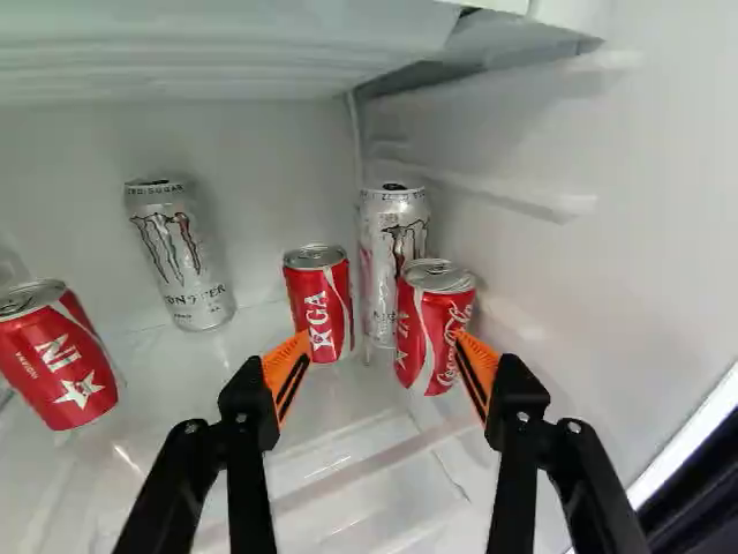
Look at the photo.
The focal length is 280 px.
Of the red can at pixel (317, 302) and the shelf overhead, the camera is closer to the shelf overhead.
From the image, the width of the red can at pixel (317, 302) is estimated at 51 millimetres.
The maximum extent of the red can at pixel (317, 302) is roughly 111 millimetres.
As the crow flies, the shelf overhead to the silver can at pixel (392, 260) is 156 millimetres.
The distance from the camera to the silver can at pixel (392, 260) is 229 millimetres.
